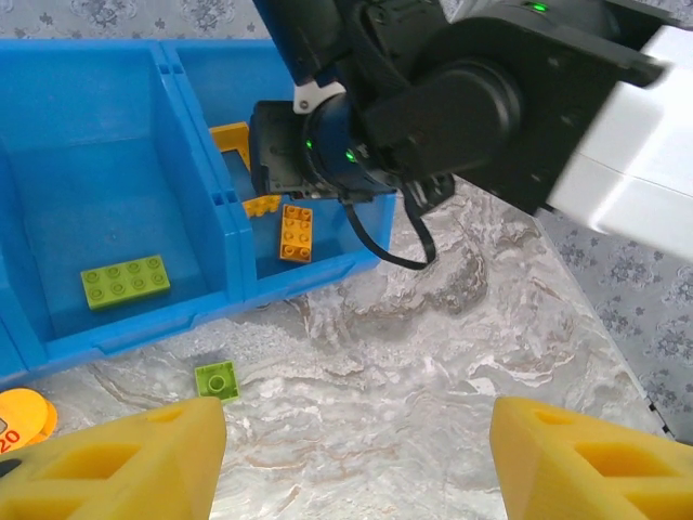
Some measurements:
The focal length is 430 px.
A straight line from the marbled grey counter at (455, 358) to the lime green flat brick at (126, 282) would be 338 mm long.
From the look of it, the marbled grey counter is 471 mm from the camera.
Edge to edge, the lime green flat brick at (126, 282) spans 34 mm.
Checking the lime green flat brick at (126, 282) against the orange studded brick at (297, 233), the farther from the camera turns out to be the orange studded brick.
